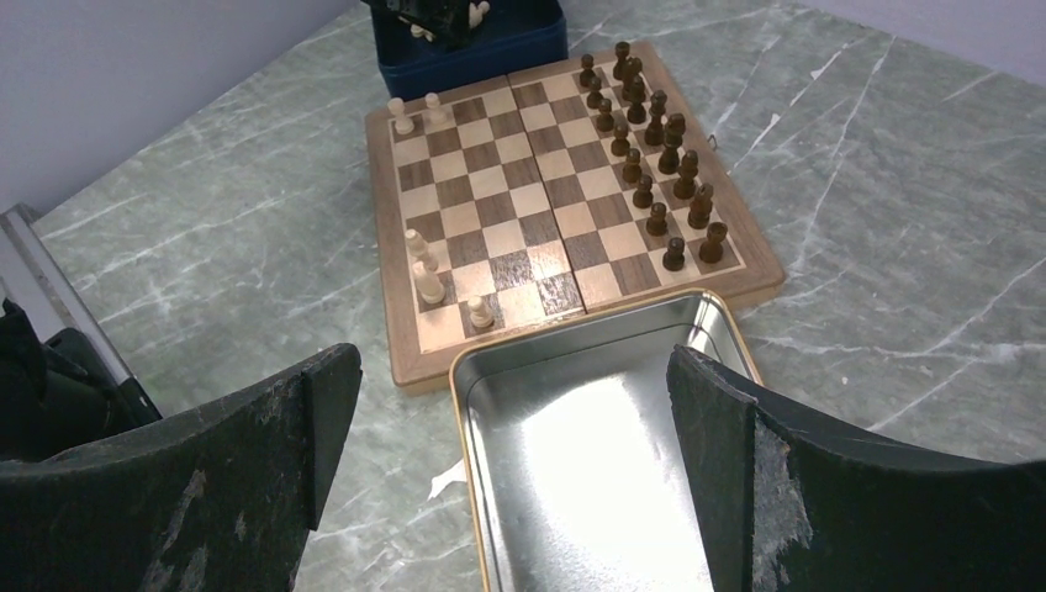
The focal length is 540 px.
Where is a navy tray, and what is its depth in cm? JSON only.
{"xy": [416, 77], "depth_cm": 50.2}
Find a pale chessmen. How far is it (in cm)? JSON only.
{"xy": [420, 249], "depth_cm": 39.4}
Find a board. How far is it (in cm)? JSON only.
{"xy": [498, 179], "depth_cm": 45.3}
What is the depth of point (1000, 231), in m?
0.403
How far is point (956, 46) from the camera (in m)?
0.493
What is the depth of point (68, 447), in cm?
35.9
